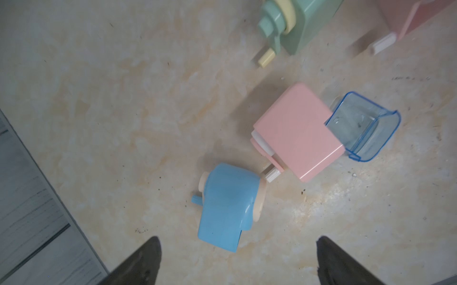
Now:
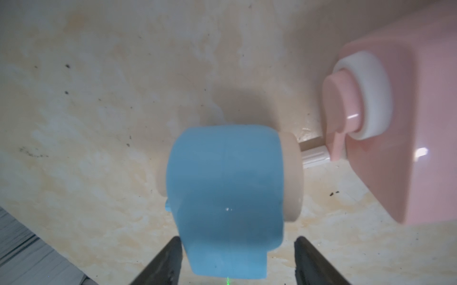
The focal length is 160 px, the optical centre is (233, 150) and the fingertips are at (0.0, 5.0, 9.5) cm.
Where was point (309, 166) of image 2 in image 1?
[273, 179]
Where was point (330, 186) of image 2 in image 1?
[298, 188]
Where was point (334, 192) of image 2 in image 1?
[302, 190]
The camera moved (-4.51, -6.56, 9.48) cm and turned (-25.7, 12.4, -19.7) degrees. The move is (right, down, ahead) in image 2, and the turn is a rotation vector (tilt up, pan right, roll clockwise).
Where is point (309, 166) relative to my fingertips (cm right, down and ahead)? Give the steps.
Match in image 1: (273, 179)
Lens distortion: small
Without the rotation = (273, 179) rotated by (25.7, -12.4, 19.7) degrees = (238, 113)
Parallax in x = 238 - 309 = -71 px
Pixels from centre = 238 - 233 = 5 px
Depth = (focal length * move right - pixels from centre * move ahead) / parallax = (160 * (-4.51) - 5 * 9.48) / (-71) = (-721.6 - 47.4) / (-71) = -769 / (-71) = 10.8 cm
Right of the camera = (x - centre x) * depth / focal length = (309 - 233) * 10.8 / 160 = 5.1 cm
Down from the camera = (y - centre y) * depth / focal length = (166 - 150) * 10.8 / 160 = 1.1 cm
Offset = (right, down, depth) - fingertips = (5.1, 1.1, 10.8) - (0.0, 5.0, 9.5) = (5.1, -3.9, 1.3) cm
Would closing now pinch that exact spot? no
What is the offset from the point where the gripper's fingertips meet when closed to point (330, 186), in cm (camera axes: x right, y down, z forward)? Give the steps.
Match in image 1: (298, 188)
Lens distortion: small
Without the rotation = (298, 188) rotated by (25.7, -12.4, 19.7) degrees = (256, 129)
Parallax in x = 256 - 330 = -74 px
Pixels from centre = 256 - 233 = 23 px
Depth = (focal length * move right - pixels from centre * move ahead) / parallax = (160 * (-4.51) - 23 * 9.48) / (-74) = (-721.6 - 218.04) / (-74) = -939.64 / (-74) = 12.7 cm
Right of the camera ~ 7.6 cm
Down from the camera ~ 2.6 cm
Offset = (right, down, depth) - fingertips = (7.6, 2.6, 12.7) - (0.0, 5.0, 9.5) = (7.6, -2.4, 3.2) cm
Would closing now pinch that exact spot? no
